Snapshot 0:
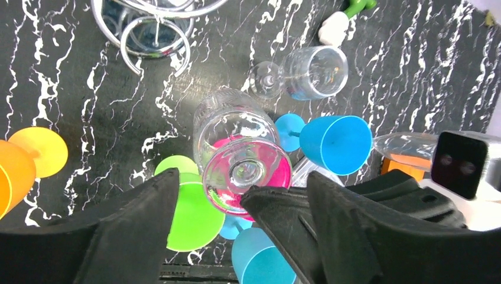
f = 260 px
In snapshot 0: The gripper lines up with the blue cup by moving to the right.
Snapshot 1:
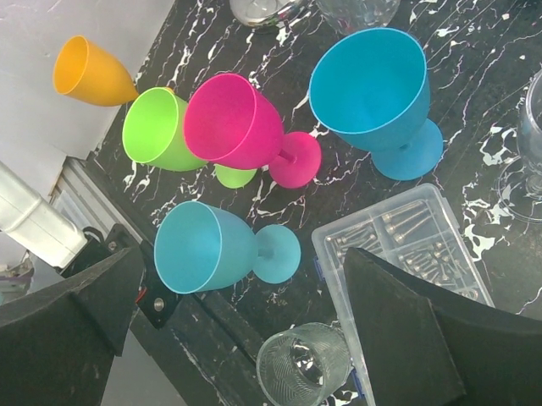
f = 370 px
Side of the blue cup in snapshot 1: right.
